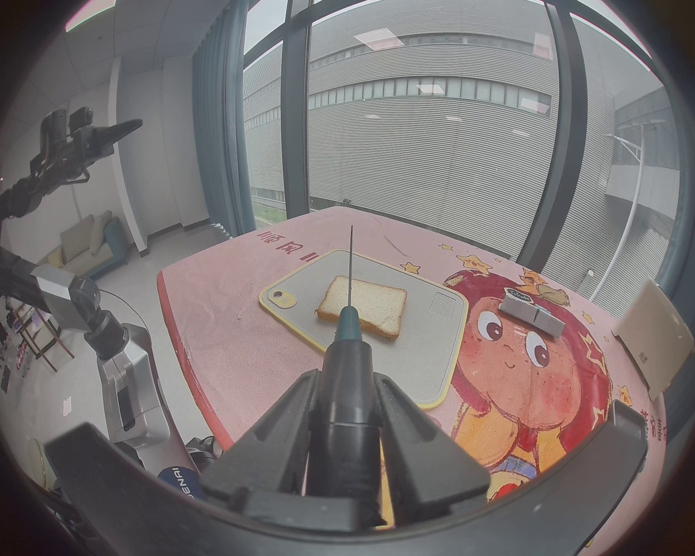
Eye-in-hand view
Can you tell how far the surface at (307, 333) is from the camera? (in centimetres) The depth is 20.5 cm.
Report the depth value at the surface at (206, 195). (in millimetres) I'd say 2329 mm.
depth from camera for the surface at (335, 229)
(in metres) I'd say 0.471 m.
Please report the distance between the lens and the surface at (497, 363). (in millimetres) Estimated at 172 mm.
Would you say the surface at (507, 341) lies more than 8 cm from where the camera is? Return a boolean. True
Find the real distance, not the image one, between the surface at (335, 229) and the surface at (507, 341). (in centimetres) roughly 42.1 cm
